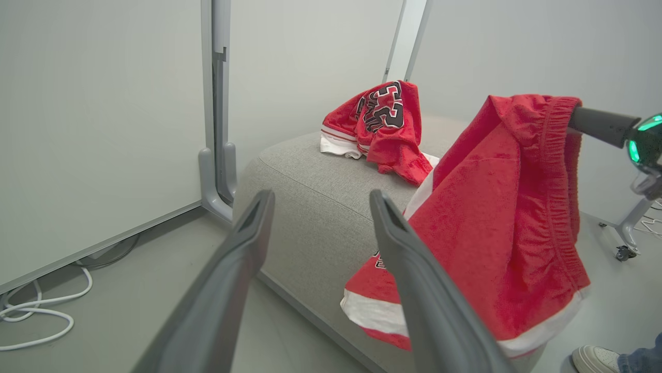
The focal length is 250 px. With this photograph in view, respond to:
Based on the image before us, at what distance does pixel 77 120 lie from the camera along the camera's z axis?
1.448 ft

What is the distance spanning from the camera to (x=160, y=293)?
0.560 metres

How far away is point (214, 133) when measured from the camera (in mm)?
706

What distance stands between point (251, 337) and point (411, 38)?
148.2 cm

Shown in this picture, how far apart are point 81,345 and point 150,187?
0.338 meters

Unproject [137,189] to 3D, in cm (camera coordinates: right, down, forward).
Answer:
(-45.6, 2.7, 58.3)

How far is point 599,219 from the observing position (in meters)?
1.199

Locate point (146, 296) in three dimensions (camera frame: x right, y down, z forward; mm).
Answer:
(-413, 262, 548)

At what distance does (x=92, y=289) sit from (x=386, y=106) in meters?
0.734

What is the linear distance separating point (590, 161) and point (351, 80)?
1.174m

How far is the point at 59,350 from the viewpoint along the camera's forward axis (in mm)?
421

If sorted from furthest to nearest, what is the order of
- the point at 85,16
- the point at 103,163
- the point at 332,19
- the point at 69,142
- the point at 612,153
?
1. the point at 612,153
2. the point at 332,19
3. the point at 103,163
4. the point at 69,142
5. the point at 85,16

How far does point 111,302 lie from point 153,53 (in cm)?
53.3

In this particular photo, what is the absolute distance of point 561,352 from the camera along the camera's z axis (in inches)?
22.47

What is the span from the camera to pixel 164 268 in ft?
2.033

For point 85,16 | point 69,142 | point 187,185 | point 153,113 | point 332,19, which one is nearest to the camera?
point 85,16

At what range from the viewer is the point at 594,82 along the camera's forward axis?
101.5 cm

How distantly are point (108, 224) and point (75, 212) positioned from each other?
0.245ft

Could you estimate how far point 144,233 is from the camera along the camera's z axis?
70.2 centimetres

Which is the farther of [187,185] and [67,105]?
[187,185]

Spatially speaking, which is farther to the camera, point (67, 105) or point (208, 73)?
point (208, 73)

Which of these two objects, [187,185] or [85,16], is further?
[187,185]

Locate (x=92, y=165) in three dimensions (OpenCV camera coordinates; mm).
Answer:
(-478, -27, 486)
